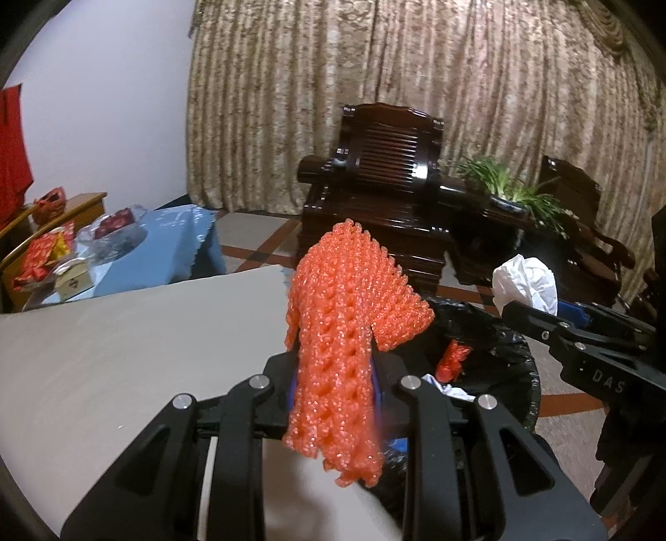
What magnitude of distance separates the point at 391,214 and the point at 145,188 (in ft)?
6.547

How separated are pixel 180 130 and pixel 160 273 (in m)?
2.204

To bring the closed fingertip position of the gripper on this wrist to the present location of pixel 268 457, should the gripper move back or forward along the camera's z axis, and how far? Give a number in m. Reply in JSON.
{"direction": "forward", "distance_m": 0.095}

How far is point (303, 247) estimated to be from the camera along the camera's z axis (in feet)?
4.564

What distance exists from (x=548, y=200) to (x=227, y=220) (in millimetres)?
2505

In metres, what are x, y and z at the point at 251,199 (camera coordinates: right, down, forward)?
(-0.776, -0.670, 2.191)

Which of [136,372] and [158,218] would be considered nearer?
[136,372]

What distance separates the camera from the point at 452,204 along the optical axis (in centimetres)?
107.4

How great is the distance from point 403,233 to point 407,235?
0.022 meters

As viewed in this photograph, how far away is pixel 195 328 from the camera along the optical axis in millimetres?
378

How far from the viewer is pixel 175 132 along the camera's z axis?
5.880ft

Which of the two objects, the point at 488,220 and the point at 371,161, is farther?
the point at 371,161

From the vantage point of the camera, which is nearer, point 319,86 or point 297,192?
point 319,86

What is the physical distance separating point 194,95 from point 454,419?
2791 millimetres

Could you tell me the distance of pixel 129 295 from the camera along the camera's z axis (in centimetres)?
41.8

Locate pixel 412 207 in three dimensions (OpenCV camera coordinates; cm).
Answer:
(49.2, -42.7, 156.6)

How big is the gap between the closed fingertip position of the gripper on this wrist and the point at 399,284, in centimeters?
5.0

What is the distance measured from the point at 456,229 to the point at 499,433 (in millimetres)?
1853

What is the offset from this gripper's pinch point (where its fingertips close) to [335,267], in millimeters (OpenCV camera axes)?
(0, -38, 2)

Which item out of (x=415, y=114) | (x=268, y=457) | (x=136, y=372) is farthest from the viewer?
(x=415, y=114)

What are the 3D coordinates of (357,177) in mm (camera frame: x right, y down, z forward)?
(145, -656, 1661)

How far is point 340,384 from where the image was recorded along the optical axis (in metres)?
0.080

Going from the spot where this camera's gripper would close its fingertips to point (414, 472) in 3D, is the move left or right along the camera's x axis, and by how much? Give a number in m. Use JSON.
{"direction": "right", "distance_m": 0.019}

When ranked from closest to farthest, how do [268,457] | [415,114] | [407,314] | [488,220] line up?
1. [407,314]
2. [268,457]
3. [488,220]
4. [415,114]

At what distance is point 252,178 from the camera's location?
208.7cm

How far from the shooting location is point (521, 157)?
4.749ft

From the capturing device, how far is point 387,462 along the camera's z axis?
0.191m
